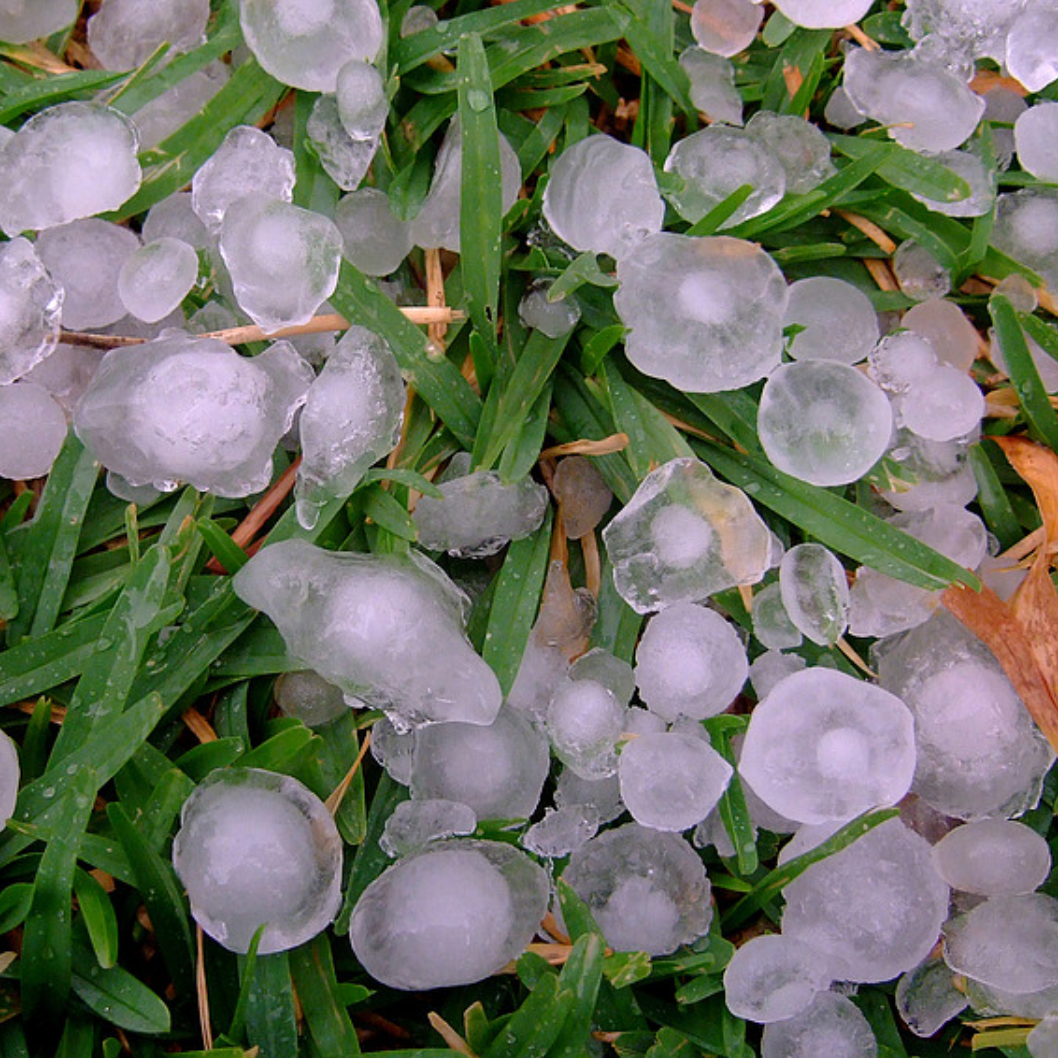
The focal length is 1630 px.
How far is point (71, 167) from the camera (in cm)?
23.6
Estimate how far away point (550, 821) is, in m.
0.229
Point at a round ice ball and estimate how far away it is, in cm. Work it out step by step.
Pixel: (258, 858)
Edges: (221, 769), (294, 946)
Size in the image = sqrt((294 - 221)**2 + (946 - 769)**2) = 191 px
True size ~ 2.6 cm
Depth = focal length * true size / size in the image = 1630 * 2.6 / 191 = 22.2 cm
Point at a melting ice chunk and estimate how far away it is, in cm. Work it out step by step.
Pixel: (374, 629)
Edges: (251, 559), (501, 703)
Size in the image = sqrt((501 - 251)**2 + (703 - 559)**2) = 289 px
True size ~ 3.9 cm
Depth = focal length * true size / size in the image = 1630 * 3.9 / 289 = 22.0 cm
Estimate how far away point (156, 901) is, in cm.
22.4
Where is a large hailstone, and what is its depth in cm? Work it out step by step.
Pixel: (191, 414)
Edges: (75, 419), (300, 406)
Size in the image = sqrt((300 - 75)**2 + (419 - 406)**2) = 225 px
True size ~ 3.1 cm
Depth = focal length * true size / size in the image = 1630 * 3.1 / 225 = 22.5 cm
